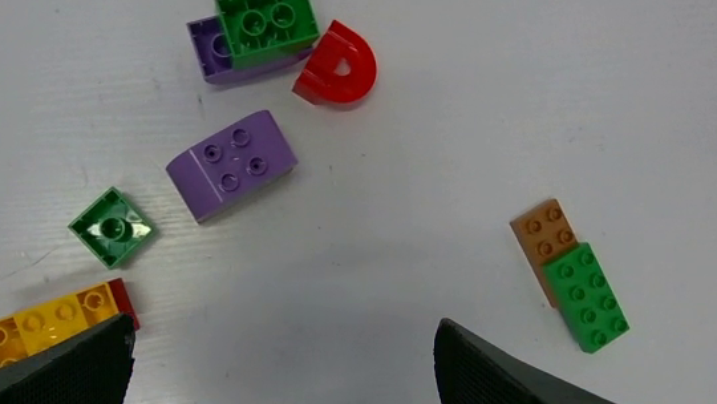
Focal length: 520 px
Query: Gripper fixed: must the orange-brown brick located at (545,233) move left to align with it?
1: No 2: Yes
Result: 2: Yes
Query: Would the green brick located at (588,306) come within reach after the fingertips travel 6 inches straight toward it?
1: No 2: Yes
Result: 1: No
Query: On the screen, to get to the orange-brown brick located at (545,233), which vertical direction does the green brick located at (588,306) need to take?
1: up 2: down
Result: 1: up
